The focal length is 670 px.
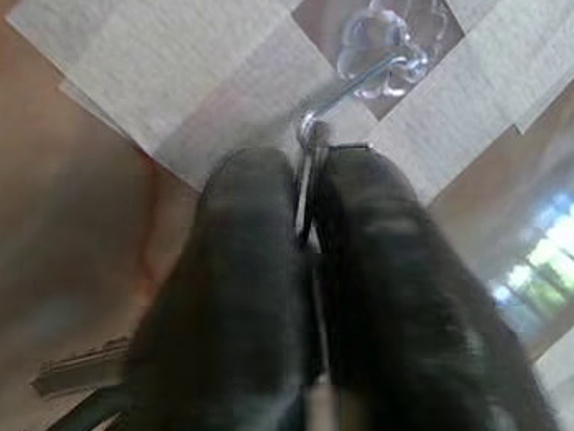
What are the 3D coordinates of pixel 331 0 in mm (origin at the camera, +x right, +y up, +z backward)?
(7, 35, -105)

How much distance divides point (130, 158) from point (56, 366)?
0.165 ft

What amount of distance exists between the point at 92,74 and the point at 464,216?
0.10m

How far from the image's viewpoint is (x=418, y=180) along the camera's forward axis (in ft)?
0.48

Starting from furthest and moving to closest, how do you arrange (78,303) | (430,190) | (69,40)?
(430,190) → (78,303) → (69,40)

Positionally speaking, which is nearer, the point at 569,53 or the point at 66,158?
the point at 66,158

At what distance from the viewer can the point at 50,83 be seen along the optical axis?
9.2 cm

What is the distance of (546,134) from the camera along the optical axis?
0.16 m

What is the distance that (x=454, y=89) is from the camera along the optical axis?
132mm

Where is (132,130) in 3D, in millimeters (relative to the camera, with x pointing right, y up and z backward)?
(-25, 14, -104)

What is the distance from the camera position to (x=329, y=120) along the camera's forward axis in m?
0.12

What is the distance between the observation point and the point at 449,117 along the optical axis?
0.14 metres

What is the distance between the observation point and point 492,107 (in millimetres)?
141

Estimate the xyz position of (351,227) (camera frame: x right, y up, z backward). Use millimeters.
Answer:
(8, -1, -87)

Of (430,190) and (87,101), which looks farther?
(430,190)

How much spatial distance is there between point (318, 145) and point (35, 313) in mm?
60

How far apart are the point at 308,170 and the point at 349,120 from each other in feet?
0.04

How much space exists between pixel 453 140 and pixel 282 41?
0.172 ft

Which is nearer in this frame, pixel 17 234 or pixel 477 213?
pixel 17 234

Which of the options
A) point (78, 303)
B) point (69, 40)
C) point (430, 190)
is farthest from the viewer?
point (430, 190)

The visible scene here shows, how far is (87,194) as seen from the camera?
10.8cm

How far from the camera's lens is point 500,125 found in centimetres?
14.7

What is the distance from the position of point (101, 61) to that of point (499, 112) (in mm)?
88
